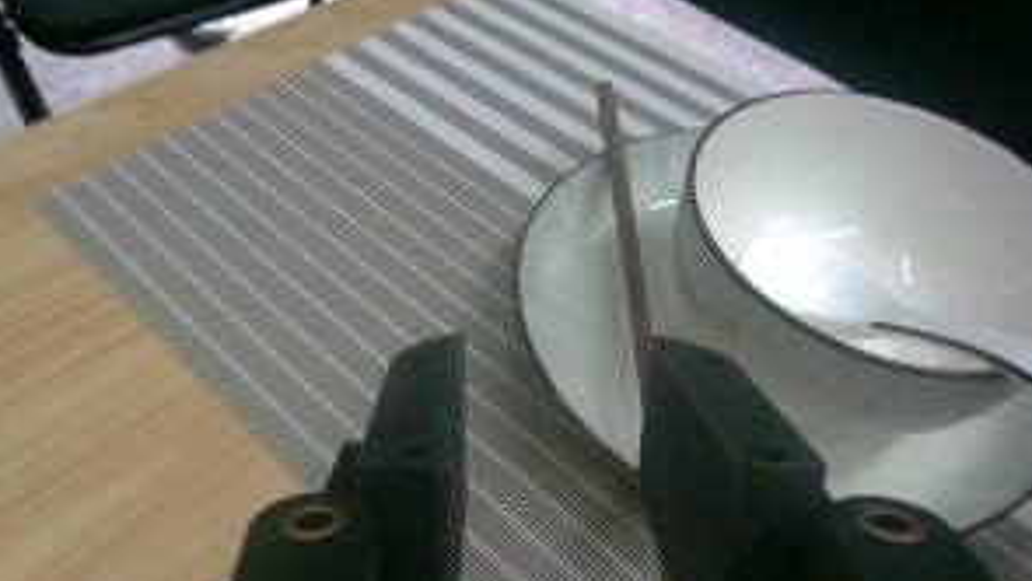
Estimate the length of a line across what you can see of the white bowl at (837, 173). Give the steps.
Physical size ≈ 11.3 cm
Opposite edges: (735, 114), (1012, 391)
Size in the image = √((1012 - 735)² + (391 - 114)²) = 392 px
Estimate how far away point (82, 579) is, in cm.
21.6
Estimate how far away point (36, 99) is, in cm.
77.5
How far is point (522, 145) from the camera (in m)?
0.341
